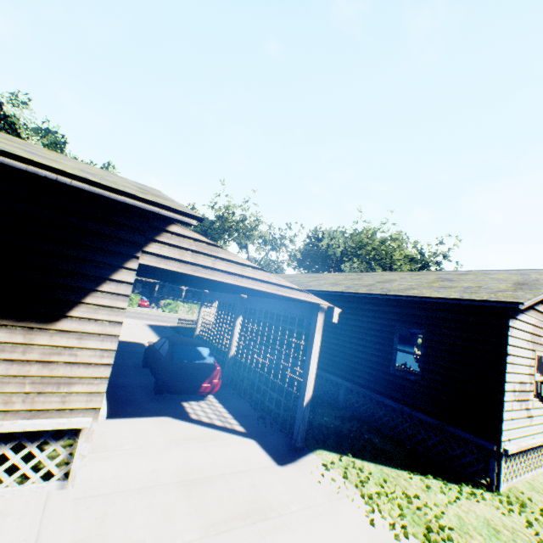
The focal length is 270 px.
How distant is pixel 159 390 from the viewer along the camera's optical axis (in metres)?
8.54

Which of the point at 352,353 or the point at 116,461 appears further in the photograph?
the point at 352,353

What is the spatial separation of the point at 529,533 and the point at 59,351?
924 cm

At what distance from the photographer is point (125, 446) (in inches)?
222

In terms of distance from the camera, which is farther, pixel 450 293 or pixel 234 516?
pixel 450 293

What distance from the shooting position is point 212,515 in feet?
14.0

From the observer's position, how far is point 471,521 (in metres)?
5.32

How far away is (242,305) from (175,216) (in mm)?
7683

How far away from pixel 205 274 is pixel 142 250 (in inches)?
48.9

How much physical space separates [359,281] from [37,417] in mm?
11975

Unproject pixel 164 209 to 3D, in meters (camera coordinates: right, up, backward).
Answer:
(-1.54, 0.88, -3.89)

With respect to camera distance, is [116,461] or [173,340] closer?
[116,461]

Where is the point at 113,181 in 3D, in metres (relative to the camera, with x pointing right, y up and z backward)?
(-2.85, 1.63, -4.89)

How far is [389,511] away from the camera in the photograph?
5.04m

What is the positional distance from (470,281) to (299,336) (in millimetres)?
7571

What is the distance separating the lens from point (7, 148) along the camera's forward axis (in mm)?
3350

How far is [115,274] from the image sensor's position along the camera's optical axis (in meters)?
4.64

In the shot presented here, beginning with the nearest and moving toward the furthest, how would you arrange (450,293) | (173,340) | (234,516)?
1. (234,516)
2. (450,293)
3. (173,340)

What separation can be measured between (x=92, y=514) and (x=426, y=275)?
13.5 meters

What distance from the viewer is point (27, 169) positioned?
3.13 metres

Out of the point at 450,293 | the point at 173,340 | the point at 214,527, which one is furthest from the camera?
the point at 173,340

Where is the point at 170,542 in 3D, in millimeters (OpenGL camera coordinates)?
(-1364, -3678, -3684)

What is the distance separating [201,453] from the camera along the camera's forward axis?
5.90m
